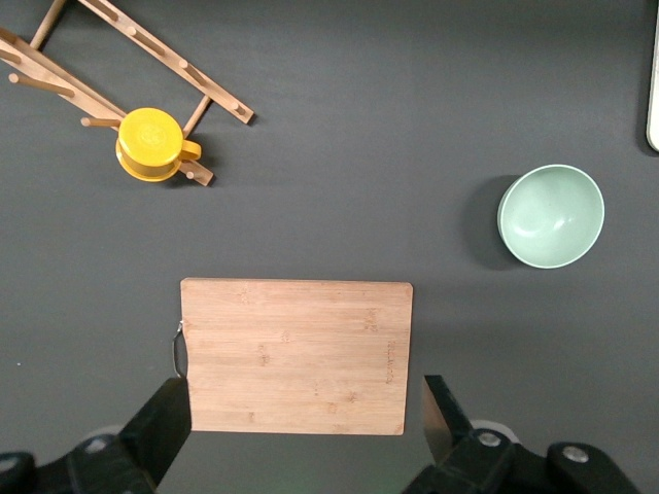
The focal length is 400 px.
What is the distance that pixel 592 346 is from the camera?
59.8 centimetres

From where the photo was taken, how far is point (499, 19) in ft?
1.70

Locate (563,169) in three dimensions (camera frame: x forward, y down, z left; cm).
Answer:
(51.1, -10.6, -29.8)

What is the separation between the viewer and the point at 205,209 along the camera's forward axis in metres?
0.56

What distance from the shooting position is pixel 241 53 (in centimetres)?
52.4

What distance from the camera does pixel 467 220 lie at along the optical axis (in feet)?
1.85

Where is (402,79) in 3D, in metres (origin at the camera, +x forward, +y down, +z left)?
(0.531, -0.230, -0.093)

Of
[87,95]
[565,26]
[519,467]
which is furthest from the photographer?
[565,26]

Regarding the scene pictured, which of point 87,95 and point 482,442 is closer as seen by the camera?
point 482,442

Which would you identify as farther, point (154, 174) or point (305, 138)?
point (305, 138)

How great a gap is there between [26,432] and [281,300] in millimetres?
462

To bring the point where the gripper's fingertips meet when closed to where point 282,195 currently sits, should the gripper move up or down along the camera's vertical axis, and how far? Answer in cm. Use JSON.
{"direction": "up", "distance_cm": 14.1}

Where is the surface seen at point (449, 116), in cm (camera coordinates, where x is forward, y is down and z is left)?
(54.0, -18.3, -15.9)

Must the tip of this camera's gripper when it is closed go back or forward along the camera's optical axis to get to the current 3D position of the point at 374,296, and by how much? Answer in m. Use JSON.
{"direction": "forward", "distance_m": 0.407}

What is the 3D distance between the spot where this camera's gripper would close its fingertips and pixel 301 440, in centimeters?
51.9

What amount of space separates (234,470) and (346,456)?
0.594 feet

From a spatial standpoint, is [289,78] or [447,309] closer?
[289,78]

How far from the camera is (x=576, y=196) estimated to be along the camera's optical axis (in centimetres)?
52.9

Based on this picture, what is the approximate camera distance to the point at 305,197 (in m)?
0.56

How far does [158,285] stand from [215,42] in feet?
1.13

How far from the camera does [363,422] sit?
1.991 feet

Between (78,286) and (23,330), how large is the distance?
0.373 feet

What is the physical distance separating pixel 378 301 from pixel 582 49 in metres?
0.43

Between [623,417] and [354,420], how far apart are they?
42.1cm

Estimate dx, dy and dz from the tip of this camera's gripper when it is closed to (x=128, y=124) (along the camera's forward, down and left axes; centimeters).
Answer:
(26.6, -20.1, 21.1)

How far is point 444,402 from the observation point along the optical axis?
4.97 inches

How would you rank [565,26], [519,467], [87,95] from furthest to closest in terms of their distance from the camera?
[565,26] → [87,95] → [519,467]
